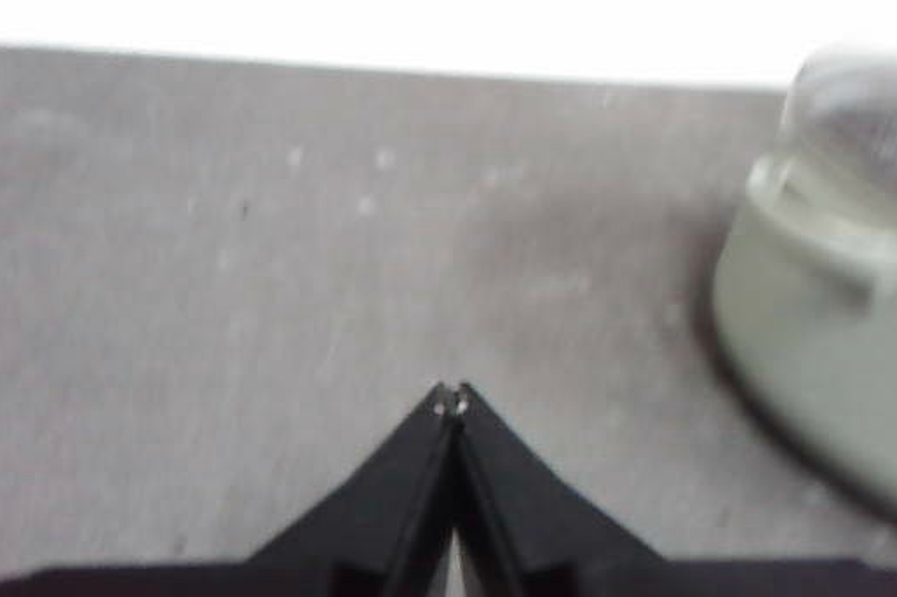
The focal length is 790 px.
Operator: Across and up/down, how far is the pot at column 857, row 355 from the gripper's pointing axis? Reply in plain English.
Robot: In the gripper's own frame, pointing the fingers straight at the pot at column 857, row 355 calls for a shift of 6.3 inches right and 3.0 inches down.
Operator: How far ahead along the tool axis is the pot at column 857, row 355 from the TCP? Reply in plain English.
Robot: The gripper's remaining advance to be level with the pot at column 857, row 355 is 6.4 inches.
